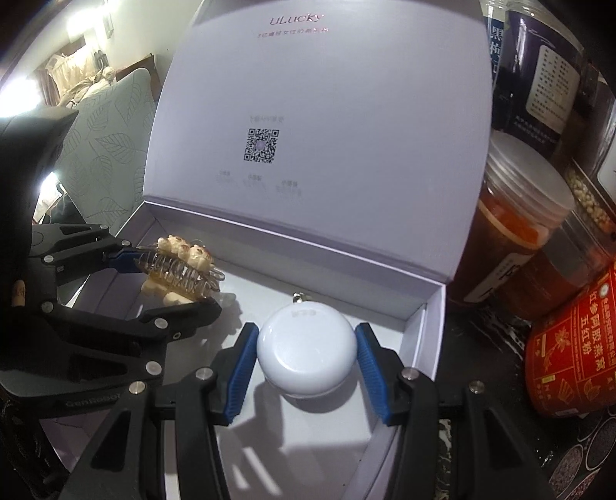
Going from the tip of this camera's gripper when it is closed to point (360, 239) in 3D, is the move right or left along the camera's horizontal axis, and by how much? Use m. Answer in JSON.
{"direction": "right", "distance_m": 0.025}

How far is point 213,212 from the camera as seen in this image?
5.35 inches

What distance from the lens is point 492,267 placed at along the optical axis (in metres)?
0.100

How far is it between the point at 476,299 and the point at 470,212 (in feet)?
0.246

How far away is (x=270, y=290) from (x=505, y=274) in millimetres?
156

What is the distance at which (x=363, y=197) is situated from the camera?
4.07 inches

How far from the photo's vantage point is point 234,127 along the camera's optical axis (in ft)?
0.372

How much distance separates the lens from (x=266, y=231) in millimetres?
127

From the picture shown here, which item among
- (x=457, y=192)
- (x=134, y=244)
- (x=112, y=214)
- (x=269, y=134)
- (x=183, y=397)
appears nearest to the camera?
(x=183, y=397)

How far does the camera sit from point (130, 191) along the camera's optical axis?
0.563 m

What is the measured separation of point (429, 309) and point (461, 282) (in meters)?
0.035

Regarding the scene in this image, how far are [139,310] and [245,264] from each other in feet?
0.351

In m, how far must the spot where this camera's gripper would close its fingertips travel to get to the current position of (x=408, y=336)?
0.062

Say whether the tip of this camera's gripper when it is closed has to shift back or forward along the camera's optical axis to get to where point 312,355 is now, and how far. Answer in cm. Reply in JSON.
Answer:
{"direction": "back", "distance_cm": 3.1}

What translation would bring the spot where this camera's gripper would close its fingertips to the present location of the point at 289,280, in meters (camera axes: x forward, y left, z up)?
(0.034, 0.013, 0.026)

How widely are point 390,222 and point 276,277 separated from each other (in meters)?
0.093

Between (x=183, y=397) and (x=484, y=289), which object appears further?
(x=484, y=289)

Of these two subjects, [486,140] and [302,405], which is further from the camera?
[302,405]

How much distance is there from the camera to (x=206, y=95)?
113 millimetres

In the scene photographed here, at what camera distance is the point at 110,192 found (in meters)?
0.514

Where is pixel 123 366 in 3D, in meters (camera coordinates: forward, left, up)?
(0.067, 0.073, -0.040)

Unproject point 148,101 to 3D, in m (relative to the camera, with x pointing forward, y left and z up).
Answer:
(0.499, 0.514, 0.539)

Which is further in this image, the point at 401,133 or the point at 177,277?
the point at 177,277

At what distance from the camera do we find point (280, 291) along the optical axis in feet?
0.548

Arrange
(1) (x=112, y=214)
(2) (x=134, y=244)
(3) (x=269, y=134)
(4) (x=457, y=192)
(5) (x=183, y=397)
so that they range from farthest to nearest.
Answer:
(1) (x=112, y=214) > (2) (x=134, y=244) > (3) (x=269, y=134) > (4) (x=457, y=192) > (5) (x=183, y=397)

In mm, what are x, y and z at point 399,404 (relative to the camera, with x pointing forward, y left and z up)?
(66, -32, -47)

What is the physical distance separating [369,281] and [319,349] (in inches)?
1.89
